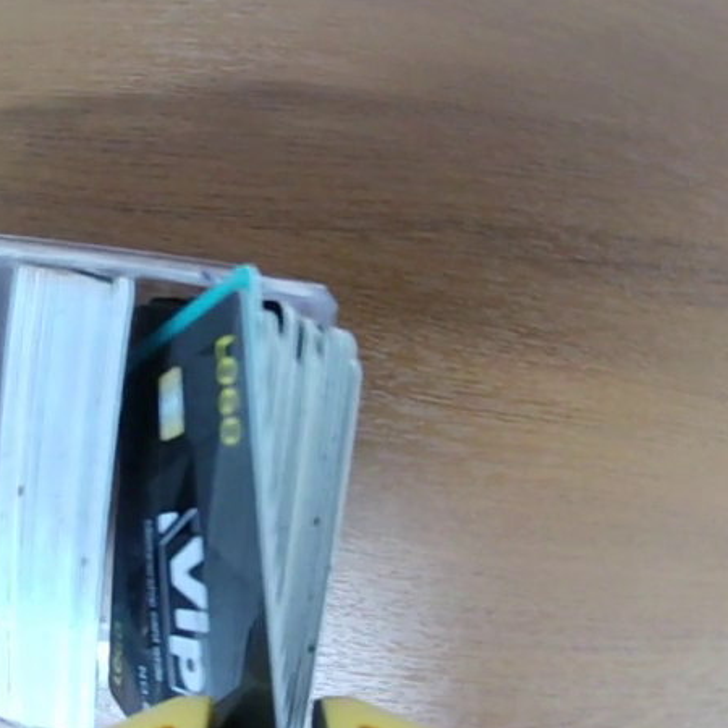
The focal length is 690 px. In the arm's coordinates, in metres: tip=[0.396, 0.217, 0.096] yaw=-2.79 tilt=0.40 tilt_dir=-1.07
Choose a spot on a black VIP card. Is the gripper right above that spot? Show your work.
Black VIP card: at (190, 557)
Going straight down, the gripper lands at: (308, 699)
Error right in the image ≈ -0.017 m
Error up in the image ≈ 0.021 m
Image right, in the arm's axes = (cos(yaw), sin(yaw)) = (cos(-2.79), sin(-2.79)) = (-0.939, -0.344)
Image up, in the arm's axes = (-sin(yaw), cos(yaw)) = (0.344, -0.939)
Move = error right × image right + error up × image up = -0.017 × (-0.939, -0.344) + 0.021 × (0.344, -0.939) = (0.023, -0.014) m
Target = tip + move = (0.396, 0.217) + (0.023, -0.014) = (0.419, 0.203) m
Distance to move = √(0.023² + (-0.014)²) = 0.027 m
Lined up (within 0.02 m)? 0.027 ≥ 0.02, so no
